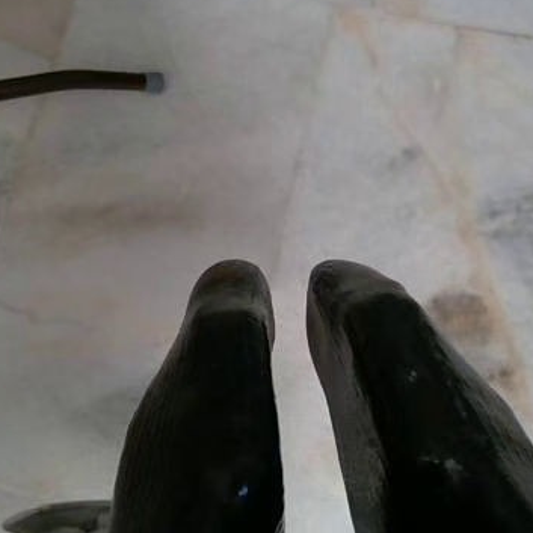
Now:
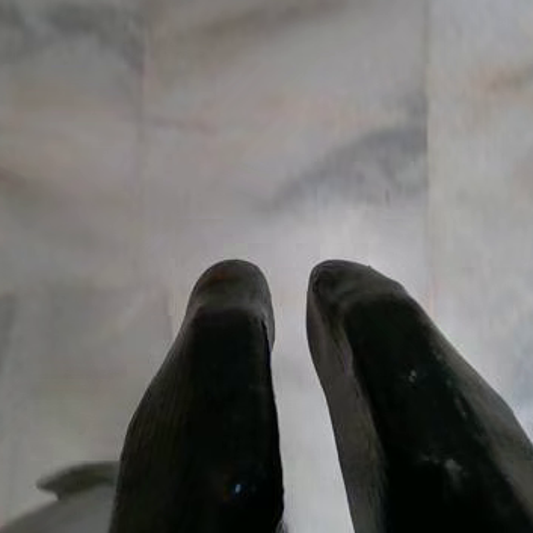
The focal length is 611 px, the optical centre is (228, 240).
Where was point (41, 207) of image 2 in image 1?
out of view
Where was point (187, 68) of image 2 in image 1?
[34, 253]
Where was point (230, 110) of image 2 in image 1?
[61, 309]
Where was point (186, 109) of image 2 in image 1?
[21, 296]
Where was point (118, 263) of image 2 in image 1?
out of view
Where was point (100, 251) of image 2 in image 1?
out of view
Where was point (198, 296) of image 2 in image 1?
on the gripper
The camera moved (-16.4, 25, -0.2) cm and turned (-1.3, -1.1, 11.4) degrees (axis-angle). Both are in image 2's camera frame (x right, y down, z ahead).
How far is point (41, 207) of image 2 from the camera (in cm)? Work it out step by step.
In image 1: out of view, so can't triangulate
Estimated depth ≈ 73.7 cm
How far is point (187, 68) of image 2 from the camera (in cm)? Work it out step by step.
In image 1: (34, 253)
Lens distortion: small
With the camera's turn undone = (34, 253) rotated by (1.3, 1.1, -11.4) degrees = (52, 276)
Shift in y = 276 − 68 = 208 px
Pixels from centre = 276 − 240 = 36 px
Depth = (focal length × move down − pixels from centre × move ahead) / shift = (611 × 25 − 36 × (-0.2)) / 208 = (15275 − (-7.2)) / 208 = 15282.2 / 208 = 73.5 cm
